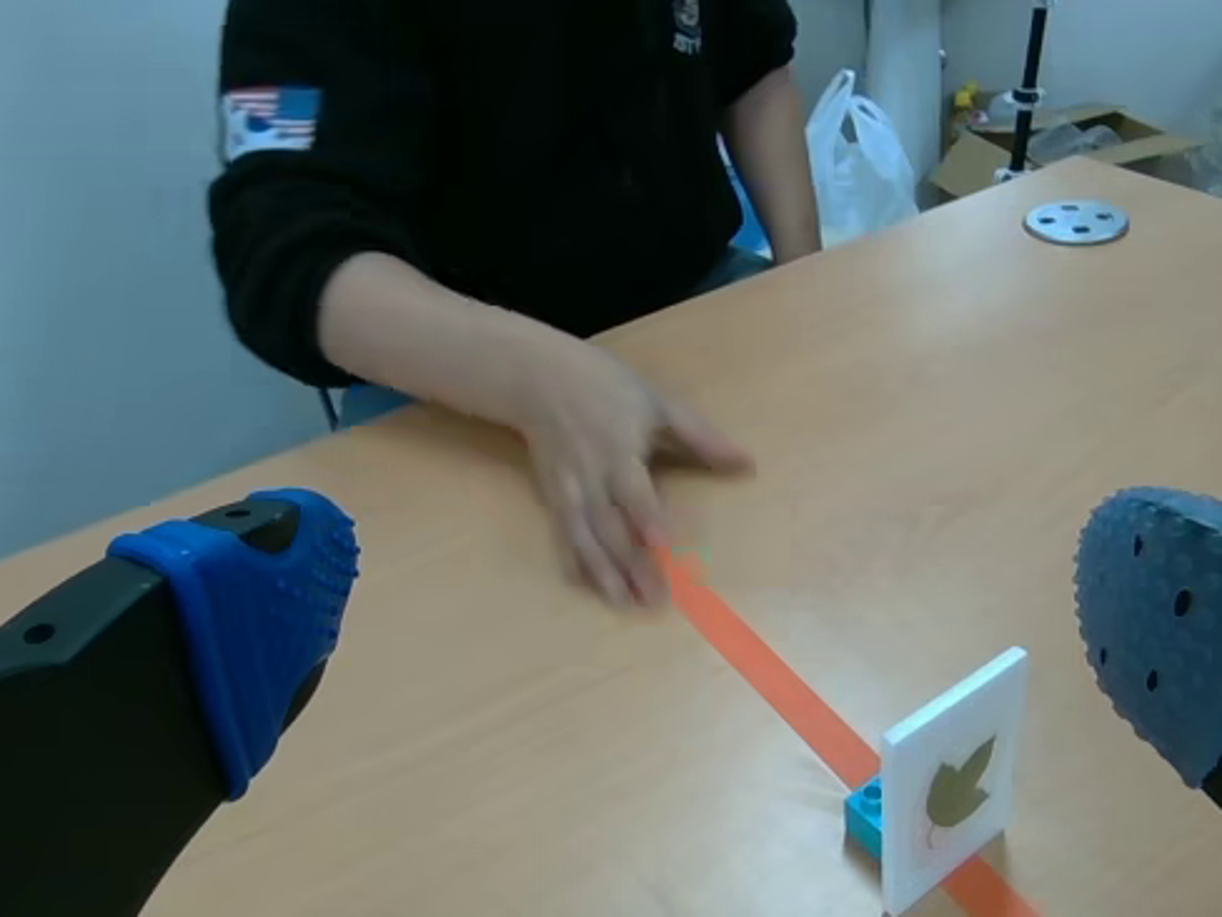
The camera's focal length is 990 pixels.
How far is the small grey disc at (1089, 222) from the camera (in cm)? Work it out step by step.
Actual size ≈ 7.6 cm
Endpoints: (1025, 222), (1128, 222)
Size in pixels = 1128 - 1025 = 103 px
Distance = focal length × actual size / size in pixels = 990 × 7.6 / 103 = 73.0 cm
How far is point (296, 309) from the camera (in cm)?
59.5
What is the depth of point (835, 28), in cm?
238.4
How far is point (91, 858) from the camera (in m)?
0.080
